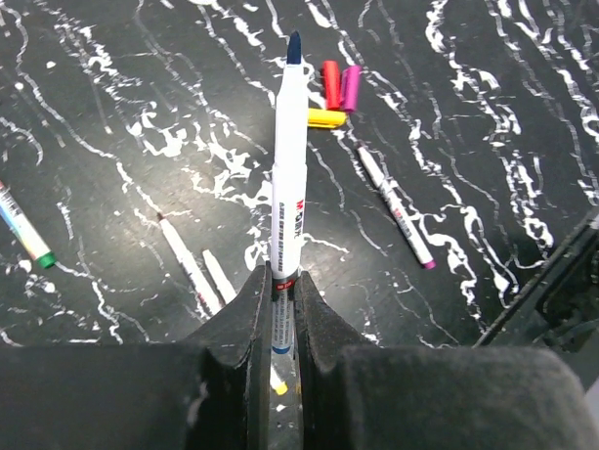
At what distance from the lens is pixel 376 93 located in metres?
0.363

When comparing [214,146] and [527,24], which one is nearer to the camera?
[214,146]

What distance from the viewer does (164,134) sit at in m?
0.296

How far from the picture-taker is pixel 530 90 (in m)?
0.428

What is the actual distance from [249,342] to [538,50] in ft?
1.656

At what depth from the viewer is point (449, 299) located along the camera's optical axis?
368mm

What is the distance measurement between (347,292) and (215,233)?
0.408ft

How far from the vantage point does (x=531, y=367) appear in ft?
0.110

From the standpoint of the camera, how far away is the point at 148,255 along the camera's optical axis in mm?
284

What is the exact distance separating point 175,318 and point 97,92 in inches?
7.08

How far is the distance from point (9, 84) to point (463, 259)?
40.6 cm

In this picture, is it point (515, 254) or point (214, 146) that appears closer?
point (214, 146)

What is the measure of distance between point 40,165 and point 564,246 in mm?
505

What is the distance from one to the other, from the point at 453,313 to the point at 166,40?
1.148 feet

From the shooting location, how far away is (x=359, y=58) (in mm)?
360

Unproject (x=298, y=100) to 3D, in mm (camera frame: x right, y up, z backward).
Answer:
(0, 30, -94)

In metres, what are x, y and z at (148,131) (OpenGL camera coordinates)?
(-0.117, 0.072, -0.292)

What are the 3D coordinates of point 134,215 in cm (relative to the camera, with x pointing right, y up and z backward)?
(-12.4, 0.7, -28.4)

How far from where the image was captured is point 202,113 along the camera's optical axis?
30.7cm

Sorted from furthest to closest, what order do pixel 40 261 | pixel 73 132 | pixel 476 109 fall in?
pixel 476 109, pixel 73 132, pixel 40 261

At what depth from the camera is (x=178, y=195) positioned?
29.6 centimetres

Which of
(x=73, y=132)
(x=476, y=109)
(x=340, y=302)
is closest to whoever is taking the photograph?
(x=73, y=132)

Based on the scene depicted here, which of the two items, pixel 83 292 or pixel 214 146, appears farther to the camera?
pixel 214 146
